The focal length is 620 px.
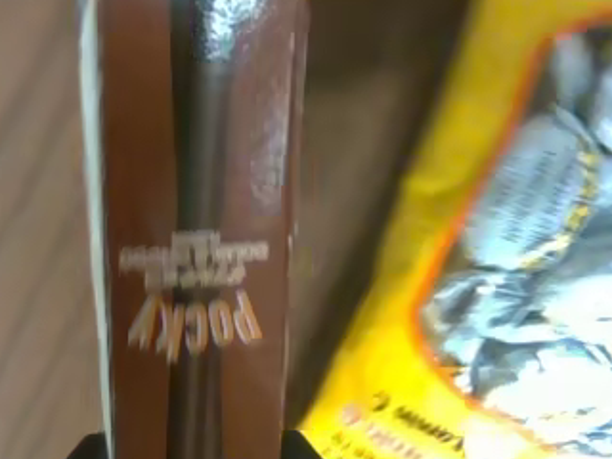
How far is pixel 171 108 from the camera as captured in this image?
62mm

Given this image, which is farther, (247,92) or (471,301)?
(471,301)

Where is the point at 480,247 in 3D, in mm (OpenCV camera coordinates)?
(29, 3, 113)

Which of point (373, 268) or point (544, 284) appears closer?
point (544, 284)

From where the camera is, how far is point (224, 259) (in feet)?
0.216

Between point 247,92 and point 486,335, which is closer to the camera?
point 247,92

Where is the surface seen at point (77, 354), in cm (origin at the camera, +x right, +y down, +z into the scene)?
(-7.5, 4.2, 19.4)

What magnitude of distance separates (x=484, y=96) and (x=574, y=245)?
0.028m

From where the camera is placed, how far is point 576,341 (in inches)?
4.48

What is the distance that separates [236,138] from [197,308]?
19 millimetres

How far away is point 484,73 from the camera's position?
0.348ft

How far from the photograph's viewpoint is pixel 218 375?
6.9cm

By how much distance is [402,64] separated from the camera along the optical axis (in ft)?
0.431

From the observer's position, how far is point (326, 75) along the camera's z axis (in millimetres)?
137

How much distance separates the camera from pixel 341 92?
13.7 centimetres

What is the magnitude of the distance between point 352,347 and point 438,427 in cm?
2.2

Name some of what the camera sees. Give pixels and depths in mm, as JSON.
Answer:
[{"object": "yellow packet", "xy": [572, 293], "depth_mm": 112}, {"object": "Pocky packet", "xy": [199, 197], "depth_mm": 64}]
